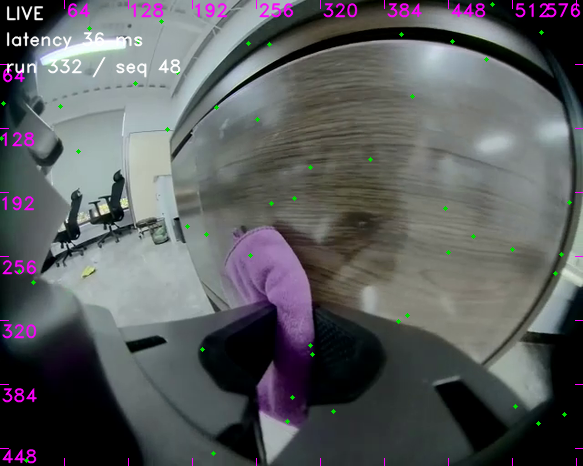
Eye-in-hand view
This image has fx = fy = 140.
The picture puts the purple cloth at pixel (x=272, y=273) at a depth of 100 millimeters.
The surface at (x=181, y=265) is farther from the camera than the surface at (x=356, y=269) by 845 millimeters.
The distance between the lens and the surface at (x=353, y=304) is 90 millimeters.
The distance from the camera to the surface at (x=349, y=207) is 73 millimeters.
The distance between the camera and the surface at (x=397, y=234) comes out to 63 millimeters.
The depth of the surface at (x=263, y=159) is 91 millimeters.
